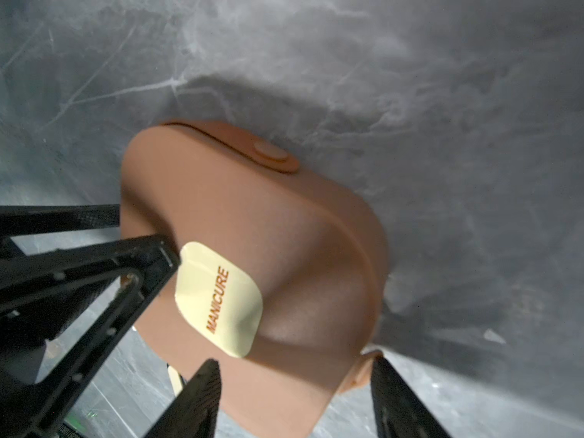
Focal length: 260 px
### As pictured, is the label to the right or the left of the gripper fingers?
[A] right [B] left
[B]

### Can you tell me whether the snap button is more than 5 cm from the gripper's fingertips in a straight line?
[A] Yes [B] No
[A]

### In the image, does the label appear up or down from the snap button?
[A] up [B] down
[B]

